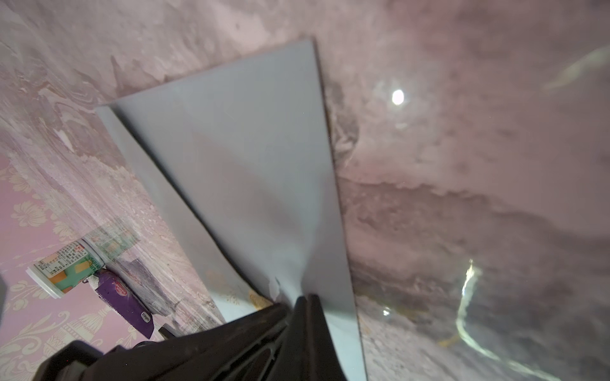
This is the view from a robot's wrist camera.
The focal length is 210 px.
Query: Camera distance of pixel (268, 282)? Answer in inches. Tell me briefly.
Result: From where the picture was taken, pixel (268, 282) is about 4.4 inches away.
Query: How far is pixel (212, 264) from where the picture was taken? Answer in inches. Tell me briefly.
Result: The camera is separated from pixel (212, 264) by 5.4 inches.
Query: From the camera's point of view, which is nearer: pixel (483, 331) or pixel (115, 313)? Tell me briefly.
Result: In the depth comparison of pixel (483, 331) and pixel (115, 313), the closer one is pixel (483, 331).
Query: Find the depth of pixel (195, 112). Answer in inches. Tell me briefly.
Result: Seen from the camera, pixel (195, 112) lies at a depth of 2.9 inches.
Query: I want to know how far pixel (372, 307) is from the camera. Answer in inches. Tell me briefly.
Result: Pixel (372, 307) is at a depth of 3.1 inches.
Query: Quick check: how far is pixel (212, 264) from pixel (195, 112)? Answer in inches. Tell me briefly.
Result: The vector from pixel (212, 264) to pixel (195, 112) has a length of 3.8 inches.
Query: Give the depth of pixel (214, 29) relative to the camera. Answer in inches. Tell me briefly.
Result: Relative to the camera, pixel (214, 29) sits at a depth of 2.2 inches.
